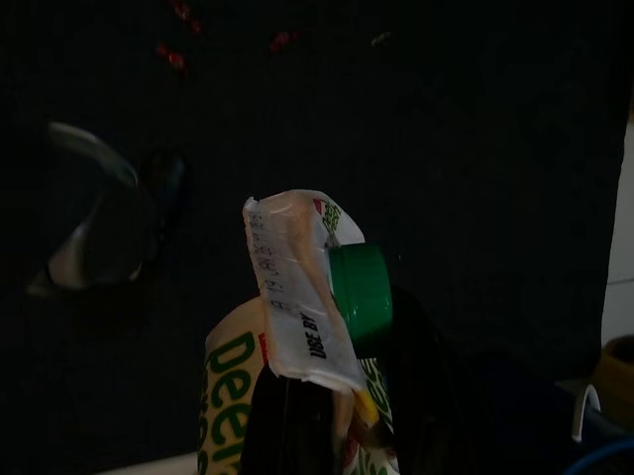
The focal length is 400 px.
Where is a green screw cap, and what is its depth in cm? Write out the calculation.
Location: (360, 277)
Edges: (355, 245), (369, 356)
Size in pixels = √((369 − 355)² + (356 − 245)²) = 112 px
Physical size ≈ 2.5 cm
Distance = focal length × physical size / size in pixels = 400 × 2.5 / 112 = 8.9 cm
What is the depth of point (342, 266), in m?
0.086
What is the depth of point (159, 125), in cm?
56.2
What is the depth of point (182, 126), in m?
0.569
